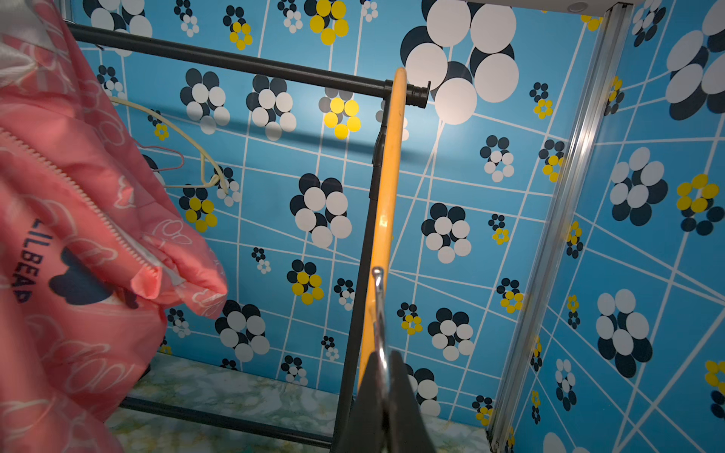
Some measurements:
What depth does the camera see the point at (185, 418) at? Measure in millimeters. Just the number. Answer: 569
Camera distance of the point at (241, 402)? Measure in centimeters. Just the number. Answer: 64.4
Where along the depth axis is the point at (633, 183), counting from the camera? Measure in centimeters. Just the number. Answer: 41.8
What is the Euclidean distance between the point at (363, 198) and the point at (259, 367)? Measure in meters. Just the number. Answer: 0.571
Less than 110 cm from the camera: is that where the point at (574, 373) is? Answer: yes
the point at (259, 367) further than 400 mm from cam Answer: yes
